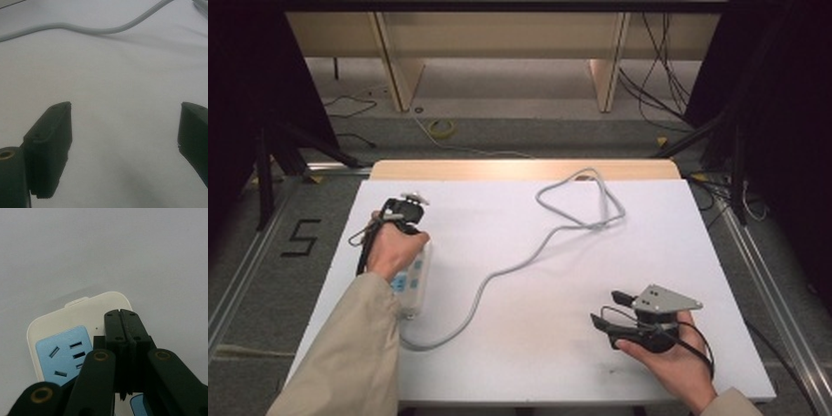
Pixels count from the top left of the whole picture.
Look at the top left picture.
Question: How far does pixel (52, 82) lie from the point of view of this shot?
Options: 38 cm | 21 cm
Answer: 21 cm

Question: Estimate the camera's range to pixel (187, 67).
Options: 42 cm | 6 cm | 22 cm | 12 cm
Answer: 22 cm

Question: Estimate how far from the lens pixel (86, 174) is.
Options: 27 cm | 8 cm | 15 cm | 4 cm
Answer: 15 cm

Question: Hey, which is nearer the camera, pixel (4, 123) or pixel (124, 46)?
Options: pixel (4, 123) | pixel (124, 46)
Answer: pixel (4, 123)

